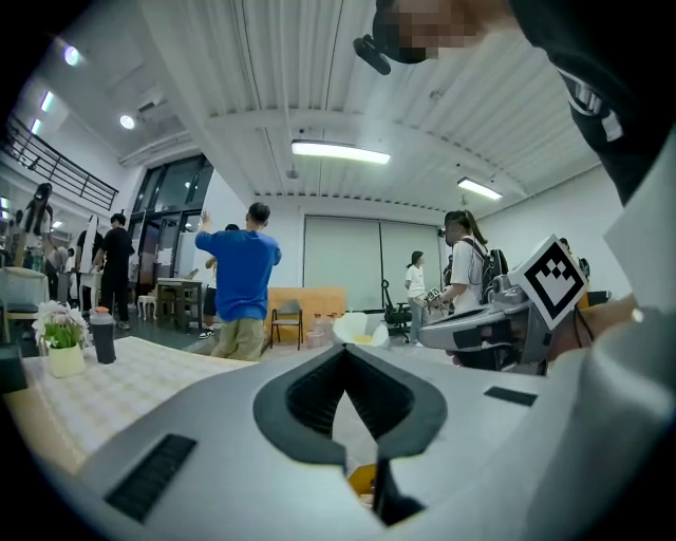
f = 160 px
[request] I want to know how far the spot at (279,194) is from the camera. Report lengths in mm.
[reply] 3083mm
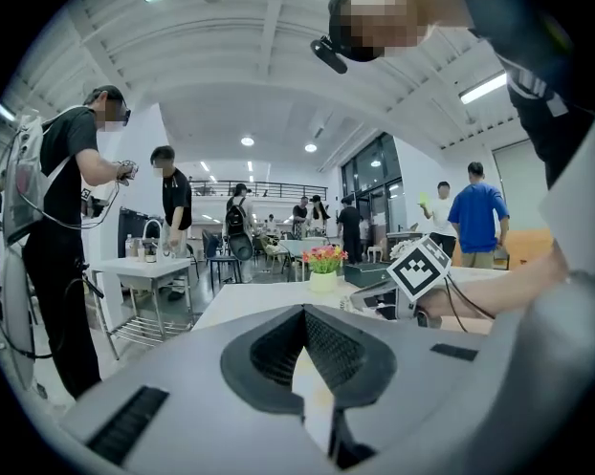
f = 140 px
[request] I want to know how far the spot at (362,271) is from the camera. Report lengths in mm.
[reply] 587mm
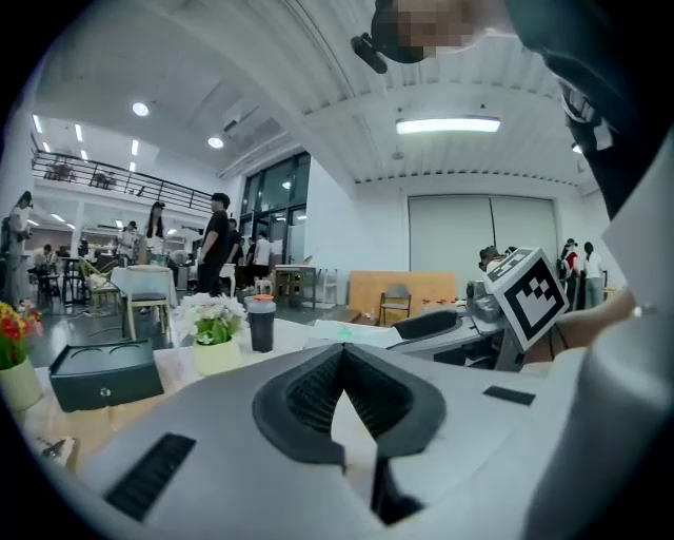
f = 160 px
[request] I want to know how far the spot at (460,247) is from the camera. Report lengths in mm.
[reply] 2621mm
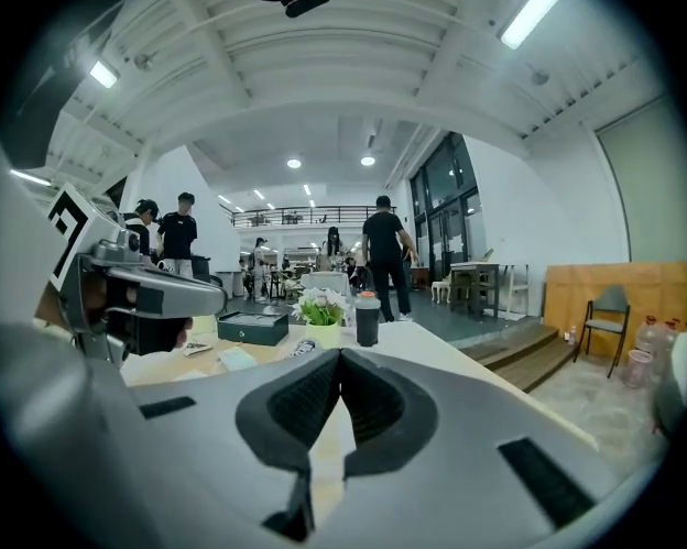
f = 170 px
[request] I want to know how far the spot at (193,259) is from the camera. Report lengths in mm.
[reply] 2355mm
